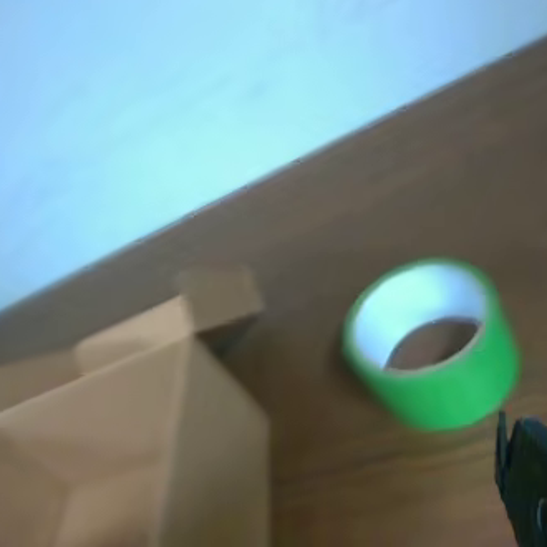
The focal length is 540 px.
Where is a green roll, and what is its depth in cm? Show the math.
Position in the image: (443, 395)
Opposite edges: (399, 267), (458, 426)
Apparent size = sqrt((458 - 399)^2 + (426 - 267)^2) = 170 px
Real size ≈ 9.9 cm
Depth = focal length * real size / apparent size = 540 * 9.9 / 170 = 31.4 cm
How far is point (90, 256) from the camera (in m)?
0.748
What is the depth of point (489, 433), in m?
0.291
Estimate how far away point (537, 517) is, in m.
0.083
